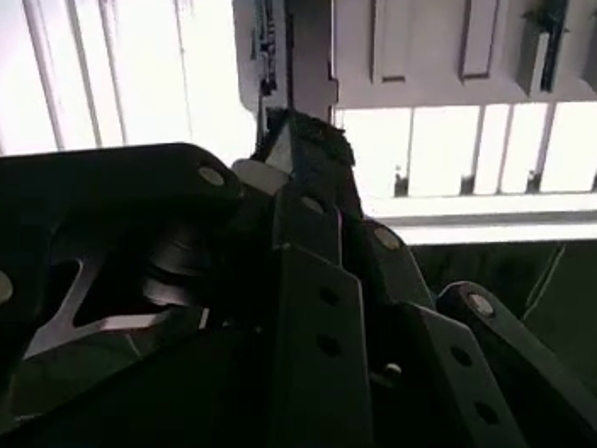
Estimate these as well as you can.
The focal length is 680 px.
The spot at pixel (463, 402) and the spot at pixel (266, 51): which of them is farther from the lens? The spot at pixel (266, 51).
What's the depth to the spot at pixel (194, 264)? About 10.9 centimetres.
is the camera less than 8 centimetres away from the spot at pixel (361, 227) No.
